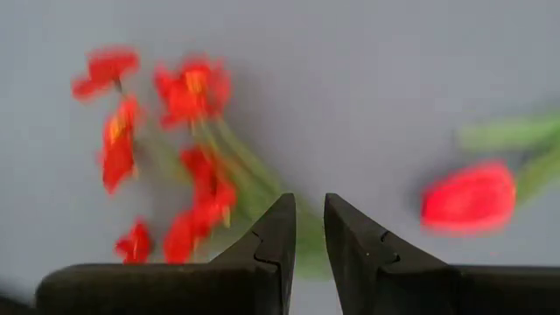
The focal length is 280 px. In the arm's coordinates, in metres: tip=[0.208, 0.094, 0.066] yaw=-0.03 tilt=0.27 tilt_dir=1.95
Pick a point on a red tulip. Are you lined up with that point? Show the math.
Red tulip: pixel (469, 201)
Where the gripper would land: (312, 177)
Error right in the picture ≈ 0.081 m
Error up in the picture ≈ -0.008 m
Picture right, in the arm's axes = (cos(yaw), sin(yaw)) = (cos(-0.03), sin(-0.03)) = (1.000, -0.030)
Picture up, in the arm's axes = (-sin(yaw), cos(yaw)) = (0.030, 1.000)
Move = error right × picture right + error up × picture up = 0.081 × (1.000, -0.030) + (-0.008) × (0.030, 1.000) = (0.081, -0.010) m
Goal = tip + move = (0.208, 0.094) + (0.081, -0.010) = (0.289, 0.084) m
Length of the move = √(0.081² + (-0.010)²) = 0.082 m
Lined up (within 0.02 m)? 0.082 ≥ 0.02, so no
